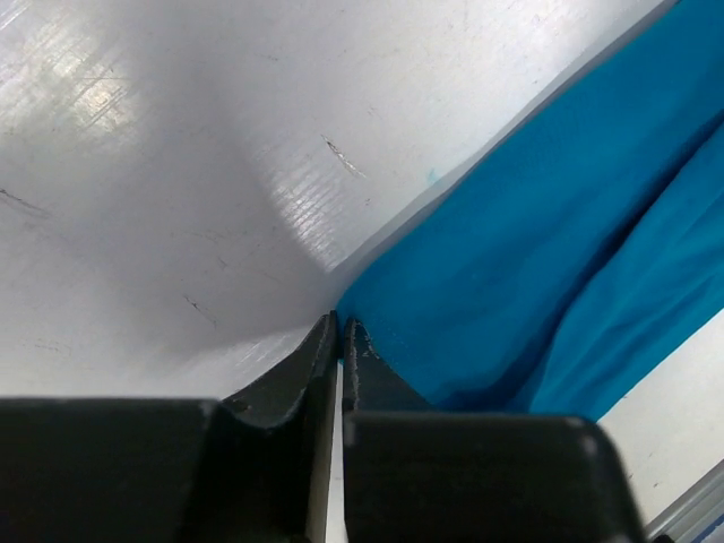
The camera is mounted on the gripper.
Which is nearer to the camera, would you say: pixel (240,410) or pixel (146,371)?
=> pixel (240,410)
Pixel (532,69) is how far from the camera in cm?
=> 14.6 cm
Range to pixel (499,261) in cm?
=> 16.9 cm
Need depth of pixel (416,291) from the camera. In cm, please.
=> 16.3 cm
